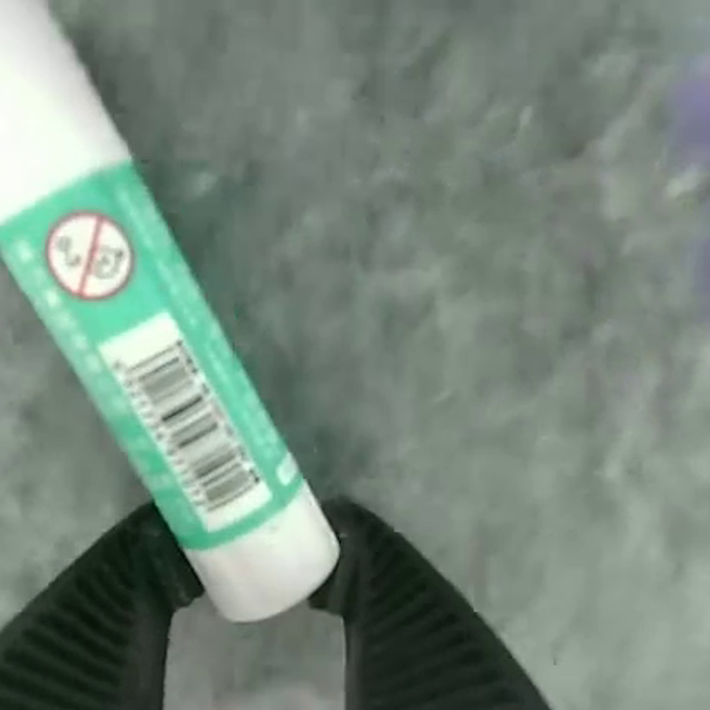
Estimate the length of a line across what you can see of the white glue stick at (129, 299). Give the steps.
True size ≈ 1.8 cm
Edges: (57, 343), (187, 265)
Size in pixels = √((187 − 57)² + (343 − 265)²) = 152 px
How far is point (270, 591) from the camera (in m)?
0.103
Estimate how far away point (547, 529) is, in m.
0.125
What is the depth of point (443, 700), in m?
0.086
